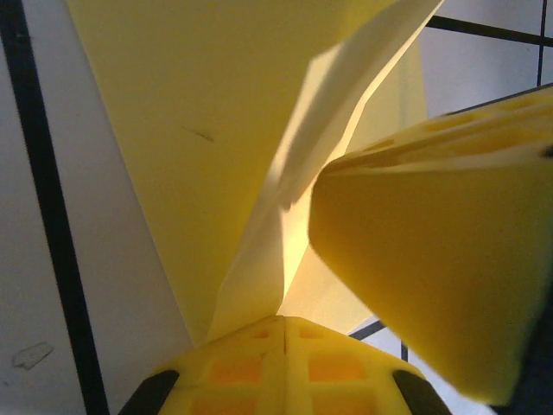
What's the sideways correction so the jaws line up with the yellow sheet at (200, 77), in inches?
left by 0.7 inches
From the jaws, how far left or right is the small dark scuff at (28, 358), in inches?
left by 1.9 inches
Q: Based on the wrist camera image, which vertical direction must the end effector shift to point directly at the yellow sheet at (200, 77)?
up
